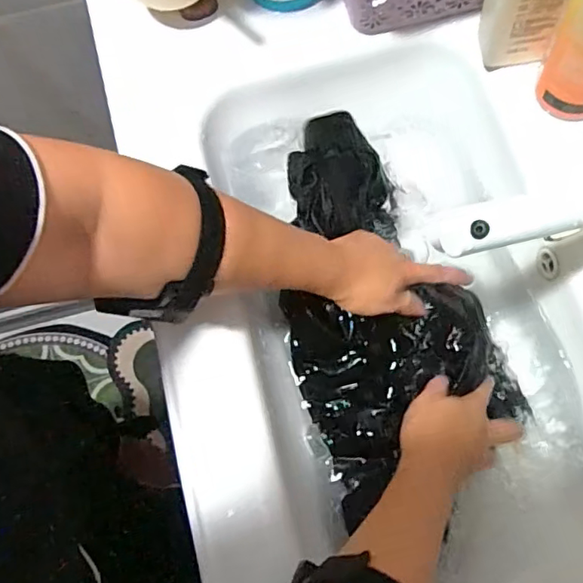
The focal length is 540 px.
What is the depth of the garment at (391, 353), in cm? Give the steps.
Opposite edges: (347, 113), (491, 418)
Actual span ≈ 31.8 cm
Span in the image = √((491 − 347)² + (418 − 113)²) = 337 px
Distance from the camera = focal length × actual span ÷ span in the image = 540 × 31.8 ÷ 337 = 51.0 cm
